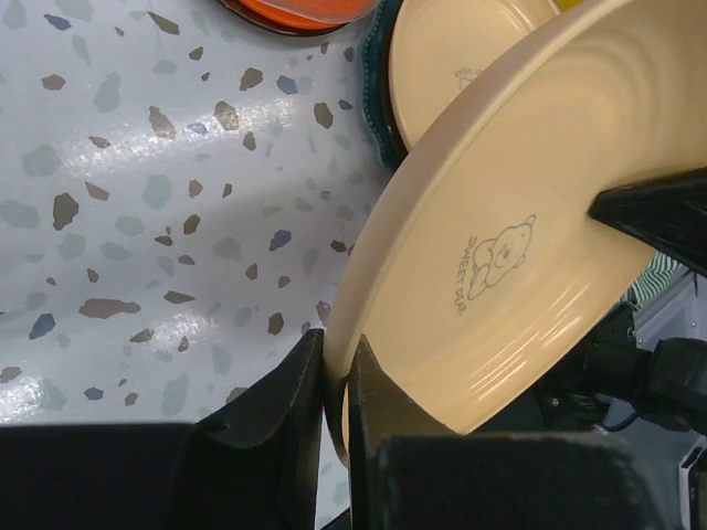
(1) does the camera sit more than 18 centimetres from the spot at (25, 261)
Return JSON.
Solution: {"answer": true}
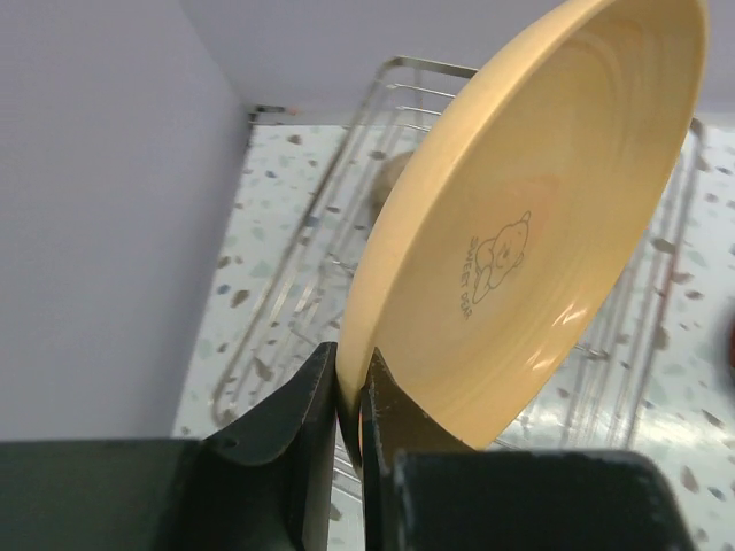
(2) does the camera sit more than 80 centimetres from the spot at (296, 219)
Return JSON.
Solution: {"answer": false}
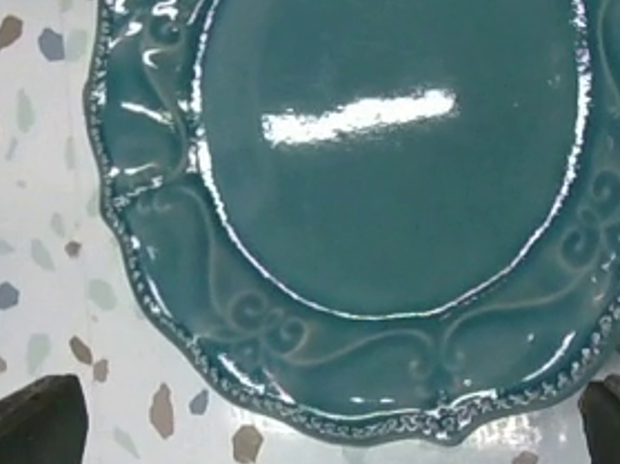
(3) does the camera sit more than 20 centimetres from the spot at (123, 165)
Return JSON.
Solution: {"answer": true}
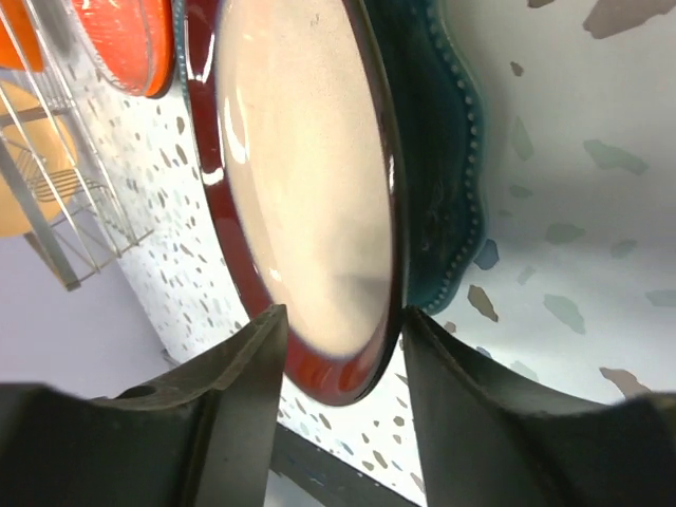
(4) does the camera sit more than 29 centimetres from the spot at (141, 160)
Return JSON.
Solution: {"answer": true}
